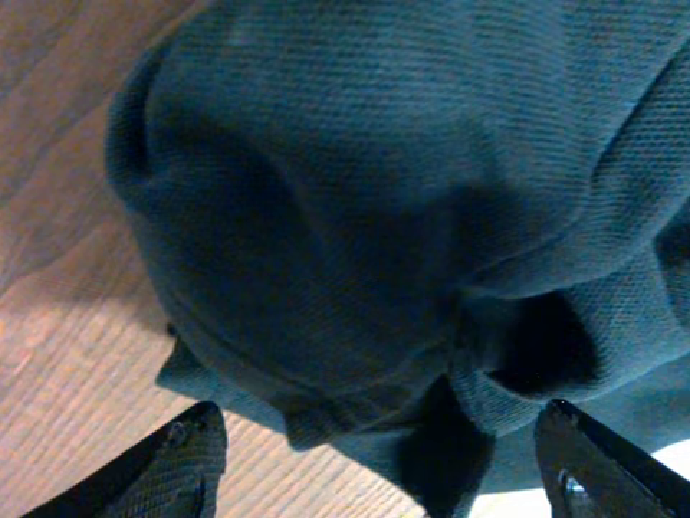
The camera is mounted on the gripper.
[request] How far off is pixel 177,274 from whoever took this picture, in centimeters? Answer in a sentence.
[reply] The distance between the lens and pixel 177,274 is 8.3 centimeters.
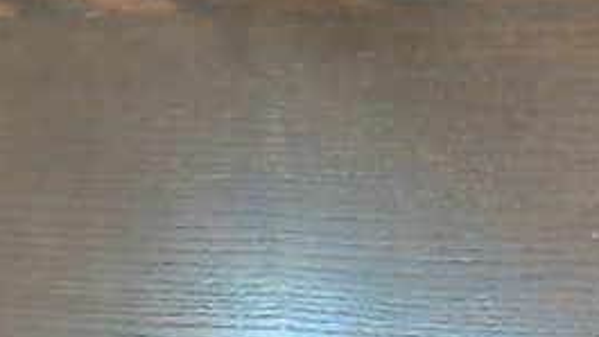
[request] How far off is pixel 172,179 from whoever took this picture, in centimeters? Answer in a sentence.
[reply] The distance between the lens and pixel 172,179 is 26.8 centimeters.
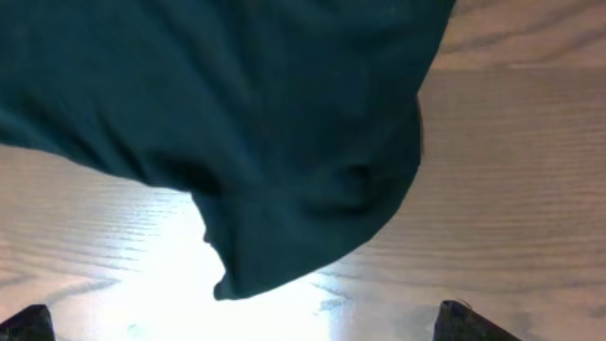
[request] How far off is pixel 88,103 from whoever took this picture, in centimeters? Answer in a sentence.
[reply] The distance between the lens and pixel 88,103 is 36.9 centimeters.
